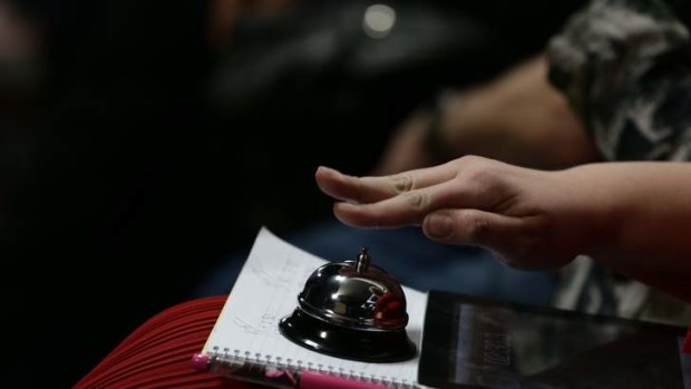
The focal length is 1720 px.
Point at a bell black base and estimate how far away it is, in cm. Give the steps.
Pixel: (347, 340)
Endpoints: (279, 327), (415, 353)
Size in the image = √((415 − 279)² + (353 − 327)²) = 138 px
Real size ≈ 8.4 cm
Depth = focal length × real size / size in the image = 1720 × 8.4 / 138 = 104.7 cm
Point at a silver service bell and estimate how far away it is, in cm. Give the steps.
Pixel: (351, 313)
Endpoints: (298, 302), (406, 323)
Size in the image = √((406 − 298)² + (323 − 302)²) = 110 px
Real size ≈ 6.7 cm
Depth = focal length × real size / size in the image = 1720 × 6.7 / 110 = 104.8 cm
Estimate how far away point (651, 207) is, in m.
1.14
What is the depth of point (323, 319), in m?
1.04
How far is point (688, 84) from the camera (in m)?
1.43
